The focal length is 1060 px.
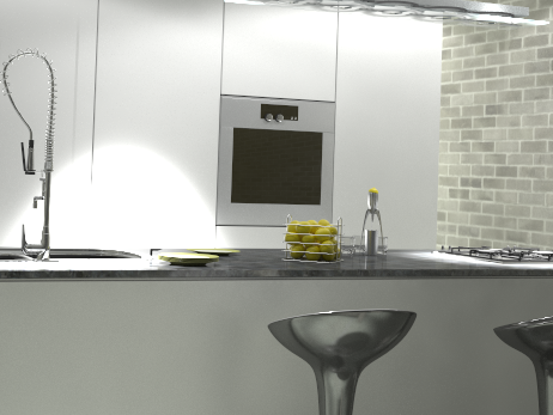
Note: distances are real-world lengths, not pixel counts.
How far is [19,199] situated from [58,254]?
1.12 meters

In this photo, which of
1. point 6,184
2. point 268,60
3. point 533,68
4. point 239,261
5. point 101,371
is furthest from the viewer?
point 533,68

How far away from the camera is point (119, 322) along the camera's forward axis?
136 inches

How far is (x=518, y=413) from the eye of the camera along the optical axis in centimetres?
420

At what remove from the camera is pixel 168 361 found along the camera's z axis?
355 centimetres

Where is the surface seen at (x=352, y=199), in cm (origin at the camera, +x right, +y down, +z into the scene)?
(42, -5, 604)

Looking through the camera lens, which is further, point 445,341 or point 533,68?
point 533,68

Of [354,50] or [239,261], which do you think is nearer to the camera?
[239,261]

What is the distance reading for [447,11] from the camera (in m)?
4.64

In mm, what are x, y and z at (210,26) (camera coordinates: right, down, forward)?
(-353, -963, 5602)

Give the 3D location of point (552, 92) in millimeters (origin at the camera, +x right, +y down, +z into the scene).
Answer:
(1796, -756, 7060)

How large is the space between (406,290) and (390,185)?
88.3 inches

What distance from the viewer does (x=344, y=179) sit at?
601 centimetres

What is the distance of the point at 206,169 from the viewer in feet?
18.5

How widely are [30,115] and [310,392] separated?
2.23 metres

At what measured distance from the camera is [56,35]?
5.23 metres

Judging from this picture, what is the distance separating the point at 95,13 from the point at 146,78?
16.8 inches

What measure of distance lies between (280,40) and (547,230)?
2419 mm

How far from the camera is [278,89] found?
19.0 ft

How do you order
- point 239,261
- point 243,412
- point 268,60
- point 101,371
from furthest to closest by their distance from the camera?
point 268,60, point 239,261, point 243,412, point 101,371

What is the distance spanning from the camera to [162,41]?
5.49 metres

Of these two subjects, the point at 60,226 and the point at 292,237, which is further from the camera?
the point at 60,226

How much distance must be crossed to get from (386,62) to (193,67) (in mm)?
1193
